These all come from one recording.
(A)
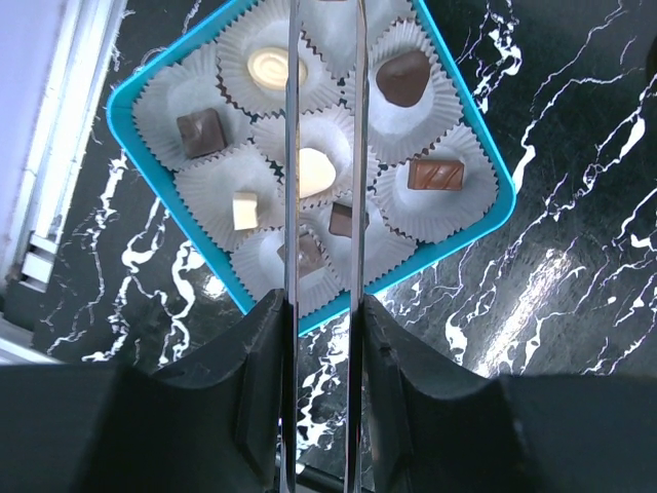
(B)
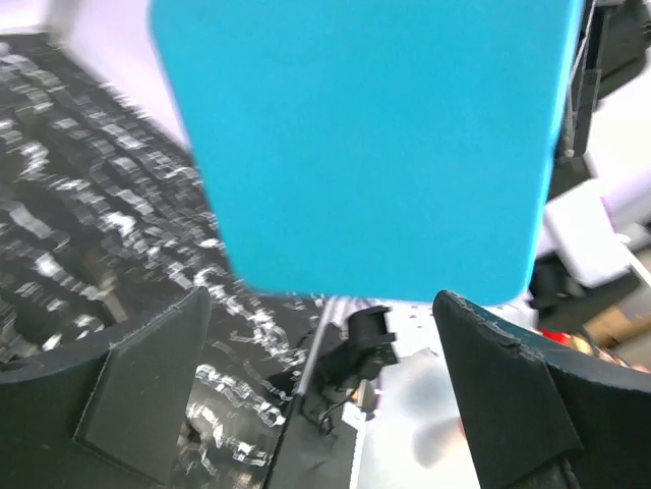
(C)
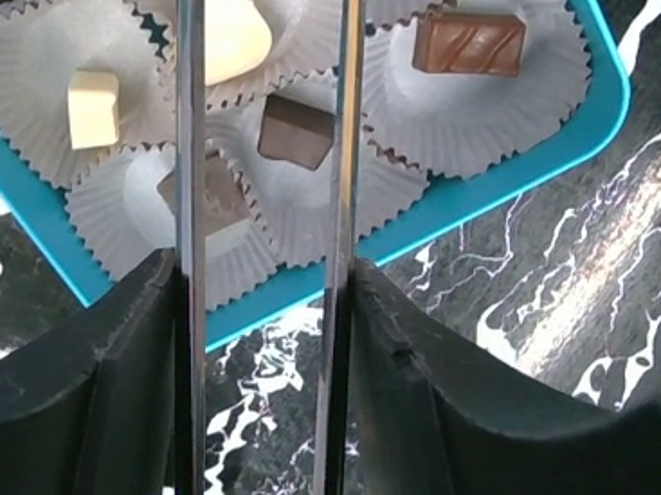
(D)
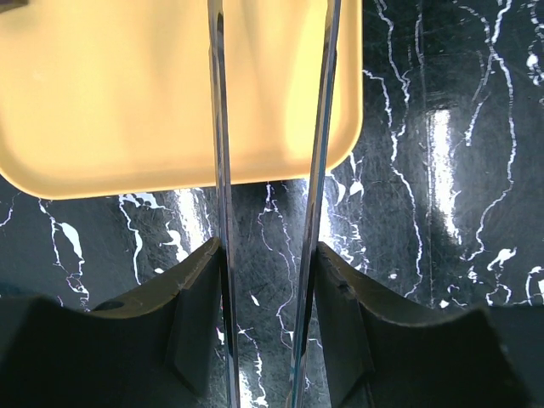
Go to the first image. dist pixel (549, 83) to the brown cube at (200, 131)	9 in
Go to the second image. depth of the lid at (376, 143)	8 in
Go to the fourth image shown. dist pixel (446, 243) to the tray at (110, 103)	10 in
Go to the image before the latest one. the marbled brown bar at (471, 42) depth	9 in
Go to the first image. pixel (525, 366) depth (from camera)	13 in
